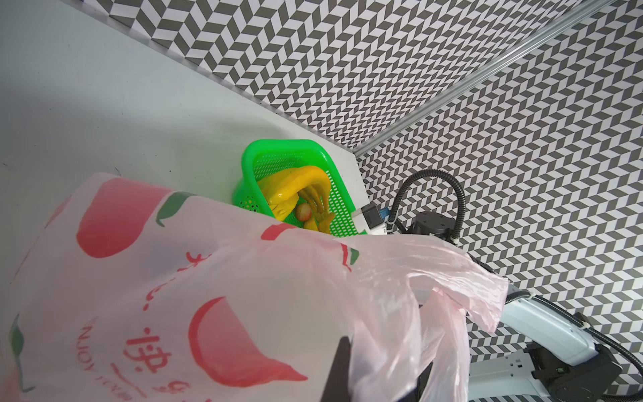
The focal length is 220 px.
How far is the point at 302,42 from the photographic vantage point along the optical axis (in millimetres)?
470

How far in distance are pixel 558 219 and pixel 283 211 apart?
776mm

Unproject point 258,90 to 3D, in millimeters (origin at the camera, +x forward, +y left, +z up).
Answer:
(543, 209, 290)

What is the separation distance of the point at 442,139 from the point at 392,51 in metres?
0.362

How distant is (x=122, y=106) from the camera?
12.28 inches

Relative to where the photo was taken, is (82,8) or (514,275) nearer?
(82,8)

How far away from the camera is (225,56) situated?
44.8cm

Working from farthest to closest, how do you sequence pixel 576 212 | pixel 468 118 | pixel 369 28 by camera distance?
pixel 468 118
pixel 576 212
pixel 369 28

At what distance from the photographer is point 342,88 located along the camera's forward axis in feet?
2.055

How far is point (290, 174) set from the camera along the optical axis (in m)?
0.398

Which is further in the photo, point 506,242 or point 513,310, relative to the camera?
point 506,242

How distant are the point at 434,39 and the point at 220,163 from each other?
1.916 ft

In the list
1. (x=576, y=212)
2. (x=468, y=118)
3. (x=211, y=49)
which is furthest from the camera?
(x=468, y=118)

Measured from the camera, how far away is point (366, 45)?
0.526m

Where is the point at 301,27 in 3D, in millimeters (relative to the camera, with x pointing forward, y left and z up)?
(444, 85, 354)

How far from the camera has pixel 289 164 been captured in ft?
1.585

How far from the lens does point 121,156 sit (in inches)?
11.45

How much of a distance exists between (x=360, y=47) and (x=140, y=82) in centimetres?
43.1

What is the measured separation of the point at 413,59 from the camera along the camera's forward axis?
60.7cm

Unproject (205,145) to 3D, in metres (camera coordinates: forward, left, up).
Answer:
(0.395, 0.246, 0.121)

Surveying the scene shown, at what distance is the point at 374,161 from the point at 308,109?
0.381 m

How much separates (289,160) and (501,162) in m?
0.671
